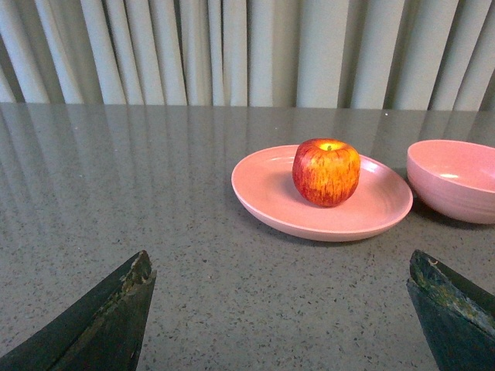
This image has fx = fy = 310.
**The apple at 326,171: how wide?**
roughly 6.9 centimeters

**Distance of the plate at 266,194 from the lens?**
roughly 35.9 centimeters

**Find the distance between the plate at 266,194 and the apple at 326,171.**
roughly 8.2 centimeters

**How far back from the lens is the apple at 326,171?**
roughly 30.2 centimeters

